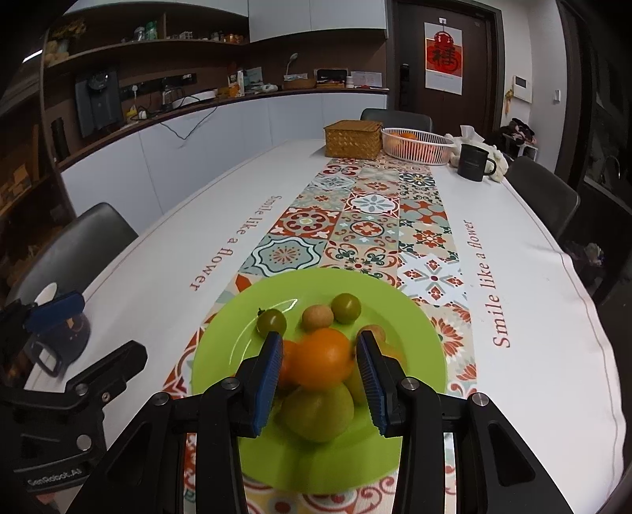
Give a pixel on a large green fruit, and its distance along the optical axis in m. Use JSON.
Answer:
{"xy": [318, 411], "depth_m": 0.130}

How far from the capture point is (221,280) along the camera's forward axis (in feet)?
0.970

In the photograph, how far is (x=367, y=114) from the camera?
1007 millimetres

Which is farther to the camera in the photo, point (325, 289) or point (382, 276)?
point (382, 276)

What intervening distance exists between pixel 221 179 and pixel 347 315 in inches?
22.27

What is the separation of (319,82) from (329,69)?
0.565 feet

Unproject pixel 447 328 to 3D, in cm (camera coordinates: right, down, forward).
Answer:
(13.3, 5.8, 22.4)

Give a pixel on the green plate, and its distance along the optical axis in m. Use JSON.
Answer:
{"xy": [415, 328], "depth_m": 0.208}

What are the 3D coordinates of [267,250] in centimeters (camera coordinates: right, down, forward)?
(-7.4, -3.1, 33.7)

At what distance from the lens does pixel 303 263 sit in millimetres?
312

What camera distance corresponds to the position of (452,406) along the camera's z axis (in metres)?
0.067

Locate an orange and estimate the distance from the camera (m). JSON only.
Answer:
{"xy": [322, 358], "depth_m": 0.107}

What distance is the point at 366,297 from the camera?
242mm

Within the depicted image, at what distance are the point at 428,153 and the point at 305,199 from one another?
1.468 feet

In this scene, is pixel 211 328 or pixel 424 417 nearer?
pixel 424 417

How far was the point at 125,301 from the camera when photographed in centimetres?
27.0

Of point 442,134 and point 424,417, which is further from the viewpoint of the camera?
point 442,134

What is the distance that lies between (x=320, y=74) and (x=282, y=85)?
1.141ft

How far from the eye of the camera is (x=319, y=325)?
8.27 inches

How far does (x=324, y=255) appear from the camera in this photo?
1.057 feet
